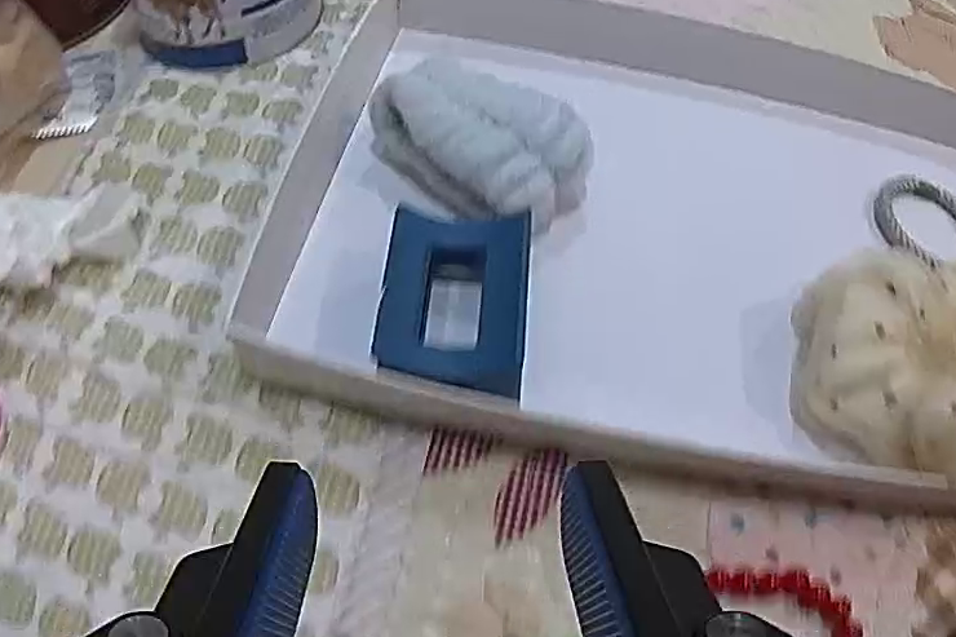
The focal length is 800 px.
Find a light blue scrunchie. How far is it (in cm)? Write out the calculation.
Pixel: (487, 150)
Edges: (369, 99), (585, 190)
Span in pixels = √((585 - 369)² + (190 - 99)²) = 234 px
Physical span ≈ 9.2 cm
Depth = focal length · physical span / span in pixels = 800 · 9.2 / 234 = 31.5 cm
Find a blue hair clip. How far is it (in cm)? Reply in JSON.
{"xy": [455, 305], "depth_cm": 28.7}
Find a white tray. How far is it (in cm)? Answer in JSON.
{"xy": [699, 209], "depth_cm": 31.8}
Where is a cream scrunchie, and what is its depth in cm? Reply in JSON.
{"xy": [926, 363], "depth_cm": 24.2}
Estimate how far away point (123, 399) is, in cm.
26.4
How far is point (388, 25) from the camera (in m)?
0.365
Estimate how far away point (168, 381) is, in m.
0.269
